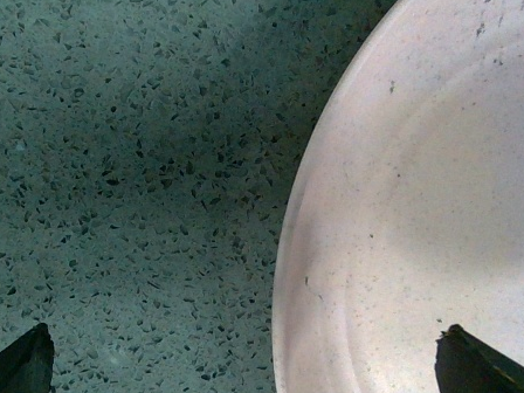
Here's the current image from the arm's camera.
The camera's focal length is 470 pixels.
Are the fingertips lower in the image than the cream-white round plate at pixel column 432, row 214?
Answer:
Yes
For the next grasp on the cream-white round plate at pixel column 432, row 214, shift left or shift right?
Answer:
Right
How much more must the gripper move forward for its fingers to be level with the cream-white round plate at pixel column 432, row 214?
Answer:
4.9 cm
